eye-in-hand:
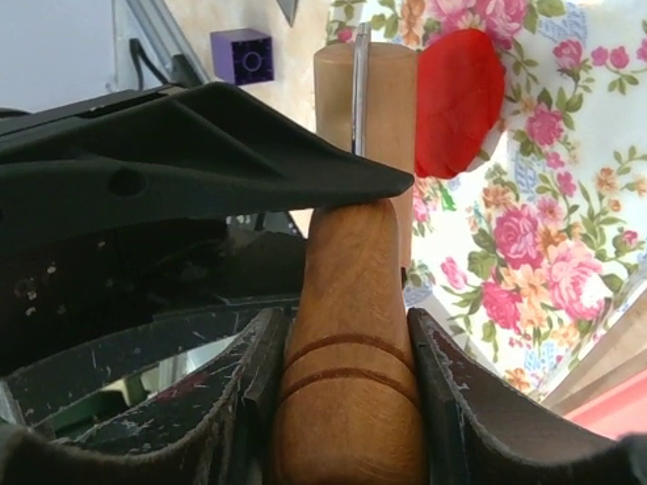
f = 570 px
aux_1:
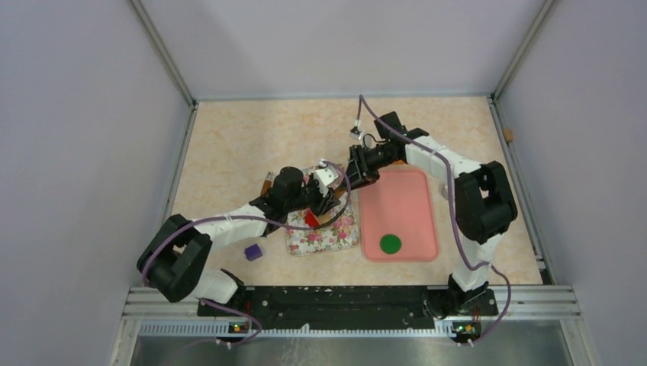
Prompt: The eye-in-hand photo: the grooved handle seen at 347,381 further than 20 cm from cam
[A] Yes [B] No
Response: B

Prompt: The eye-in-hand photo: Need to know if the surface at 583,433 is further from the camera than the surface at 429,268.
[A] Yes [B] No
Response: B

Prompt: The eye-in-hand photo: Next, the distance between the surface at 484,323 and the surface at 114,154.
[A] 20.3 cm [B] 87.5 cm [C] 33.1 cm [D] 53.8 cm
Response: A

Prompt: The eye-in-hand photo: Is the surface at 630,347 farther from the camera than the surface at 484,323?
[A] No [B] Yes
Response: A

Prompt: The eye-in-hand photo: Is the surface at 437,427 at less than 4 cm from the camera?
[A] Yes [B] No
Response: B

